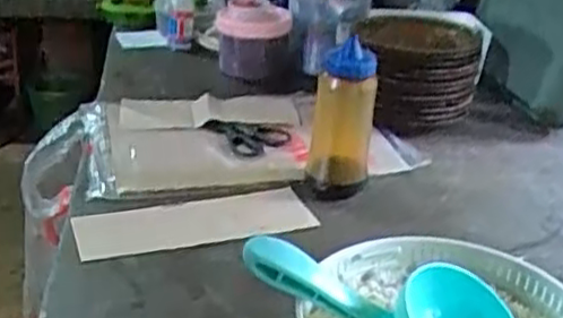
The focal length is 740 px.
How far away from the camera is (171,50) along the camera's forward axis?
4.779ft

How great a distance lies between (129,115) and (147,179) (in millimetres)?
246

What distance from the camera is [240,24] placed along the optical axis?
123.8 centimetres

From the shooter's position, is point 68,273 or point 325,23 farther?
point 325,23

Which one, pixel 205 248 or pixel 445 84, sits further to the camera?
pixel 445 84

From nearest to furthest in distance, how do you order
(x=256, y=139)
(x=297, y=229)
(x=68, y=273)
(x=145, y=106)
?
(x=68, y=273), (x=297, y=229), (x=256, y=139), (x=145, y=106)

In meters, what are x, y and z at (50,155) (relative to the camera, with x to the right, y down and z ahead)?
(-0.535, -0.008, 1.703)

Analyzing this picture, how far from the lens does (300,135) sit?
103.7cm

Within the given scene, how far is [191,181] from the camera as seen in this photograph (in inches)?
35.63

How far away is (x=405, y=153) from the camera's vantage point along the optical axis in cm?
100.2

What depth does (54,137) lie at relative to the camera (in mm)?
1634

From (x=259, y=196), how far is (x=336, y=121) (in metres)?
0.132

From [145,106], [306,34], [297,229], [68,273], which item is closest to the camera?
[68,273]

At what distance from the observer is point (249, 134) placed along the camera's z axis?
3.366 ft

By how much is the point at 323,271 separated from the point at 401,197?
0.351 metres

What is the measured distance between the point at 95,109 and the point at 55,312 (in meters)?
0.458

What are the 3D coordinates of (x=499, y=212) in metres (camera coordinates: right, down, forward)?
(0.261, 0.064, 0.904)

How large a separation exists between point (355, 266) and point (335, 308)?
0.063m

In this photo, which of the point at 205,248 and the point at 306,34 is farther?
the point at 306,34

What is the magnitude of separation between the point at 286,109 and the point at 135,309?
55.3 cm

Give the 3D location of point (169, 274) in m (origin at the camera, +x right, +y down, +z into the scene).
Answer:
(-0.115, 0.118, 0.756)

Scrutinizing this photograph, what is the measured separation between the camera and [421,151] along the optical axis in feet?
3.330

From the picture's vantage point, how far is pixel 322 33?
4.176 ft
